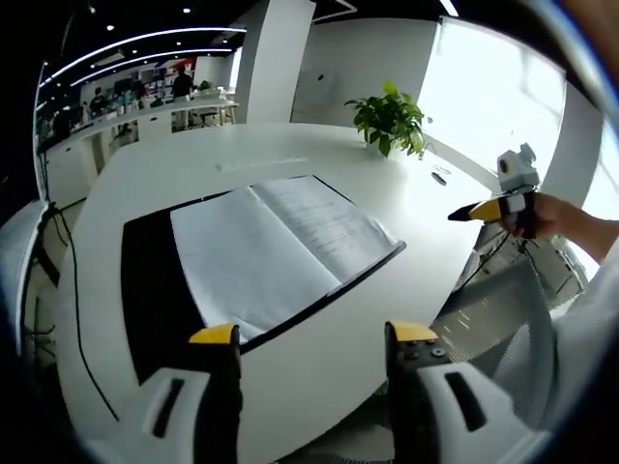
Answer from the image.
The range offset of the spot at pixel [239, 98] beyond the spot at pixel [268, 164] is 71.4 inches.
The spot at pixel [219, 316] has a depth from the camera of 8.2 inches.
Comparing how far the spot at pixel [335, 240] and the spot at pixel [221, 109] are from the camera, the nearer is the spot at pixel [335, 240].
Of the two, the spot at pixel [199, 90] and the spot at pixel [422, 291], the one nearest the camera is the spot at pixel [422, 291].
